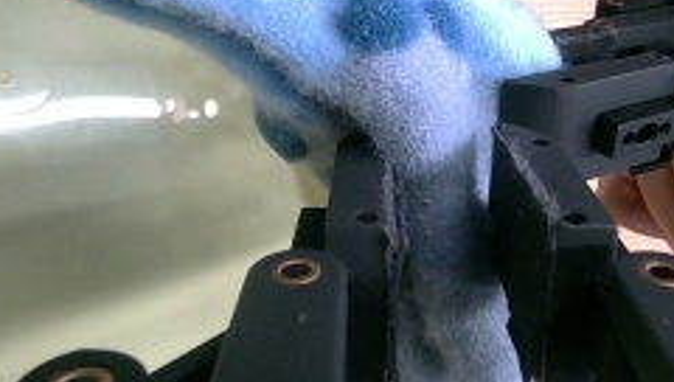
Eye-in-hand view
Compared with point (341,240), point (214,231) is farther from the lens by 15 cm.
The camera sees point (428,321) at a depth of 9 cm.
Of point (80,40) and point (276,82), the one nearer the lens is point (276,82).
Point (509,358) is at a depth of 9 cm.
As the crow flies, point (80,40) to point (341,240) is 17 cm.
